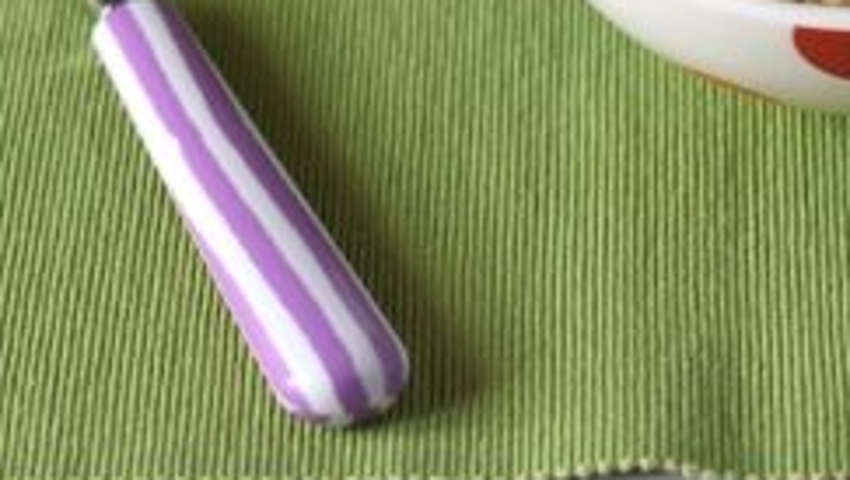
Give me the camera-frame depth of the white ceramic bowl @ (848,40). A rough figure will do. Roughly 0.62m from the viewpoint.
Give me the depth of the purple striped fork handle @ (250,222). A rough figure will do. Roughly 0.63m from the viewpoint.
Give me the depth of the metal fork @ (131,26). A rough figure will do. Roughly 0.67m from the viewpoint.
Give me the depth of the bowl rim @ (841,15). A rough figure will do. Roughly 0.62m from the viewpoint.
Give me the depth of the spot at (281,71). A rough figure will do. Roughly 0.68m from the viewpoint.
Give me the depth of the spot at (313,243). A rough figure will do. Roughly 0.63m from the viewpoint.
